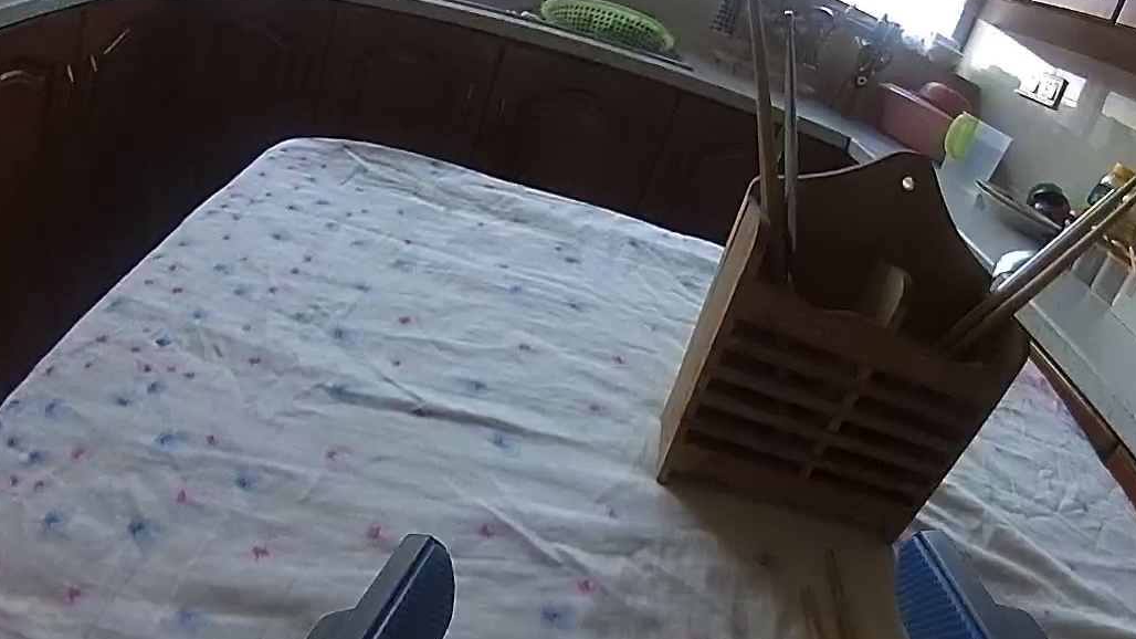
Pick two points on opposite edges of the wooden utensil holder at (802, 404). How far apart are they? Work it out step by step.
Physical size: about 20.5 cm
Edge pixels: (797, 509), (928, 161)
Apparent size = sqrt((928 - 797)^2 + (509 - 161)^2) = 372 px
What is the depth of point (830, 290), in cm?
36.0
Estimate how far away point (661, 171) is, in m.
1.423
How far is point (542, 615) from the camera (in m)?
0.265
